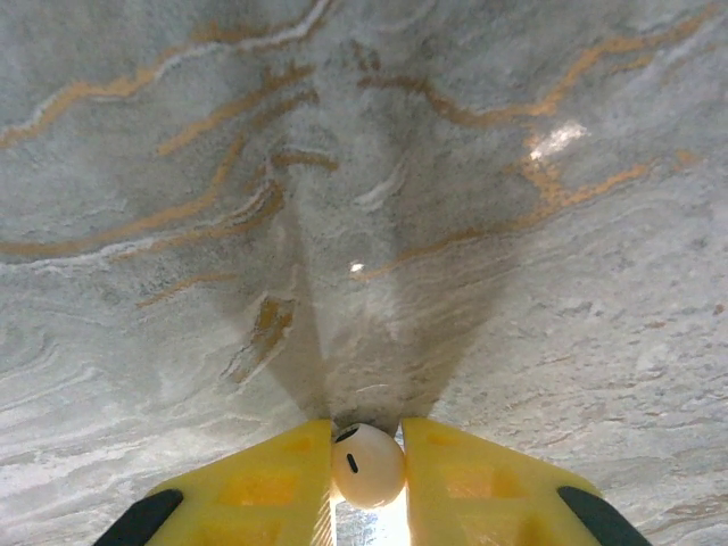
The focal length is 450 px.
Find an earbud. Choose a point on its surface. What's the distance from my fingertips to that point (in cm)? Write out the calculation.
Where the fingertips would meet: pixel (370, 441), depth ≈ 9.4 cm
Earbud: pixel (370, 458), depth ≈ 8.7 cm
Ahead = object depth − fingertip depth = 8.7 − 9.4 = -0.7 cm
Right of the fingertips ≈ 0.0 cm
Down from the fingertips ≈ 0.1 cm
Straight-line distance = √(ahead² + right² + down²) = √((-0.7)² + 0.0² + 0.1²) = 0.7 cm
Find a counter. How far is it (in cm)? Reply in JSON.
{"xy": [512, 286], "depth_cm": 7.0}
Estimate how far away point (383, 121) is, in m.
0.054
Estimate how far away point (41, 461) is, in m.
0.104
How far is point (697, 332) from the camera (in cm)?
7.5
